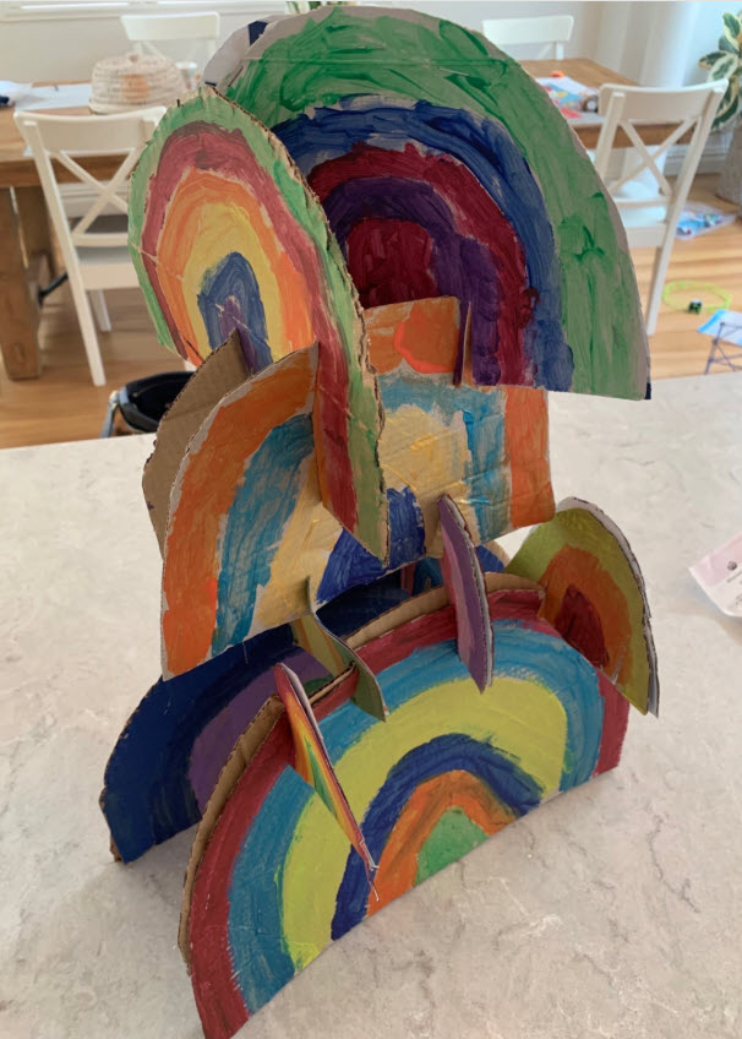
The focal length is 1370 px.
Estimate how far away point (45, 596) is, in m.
1.802
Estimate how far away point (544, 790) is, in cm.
154.2
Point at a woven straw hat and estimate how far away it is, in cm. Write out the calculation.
Pixel: (135, 82)
Edge pixels: (92, 90), (181, 76)
Apparent size = sqrt((181 - 92)^2 + (90 - 76)^2) = 90 px
Actual size: about 25.0 cm
Distance = focal length * actual size / apparent size = 1370 * 25.0 / 90 = 380.6 cm
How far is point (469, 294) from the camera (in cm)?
132.1
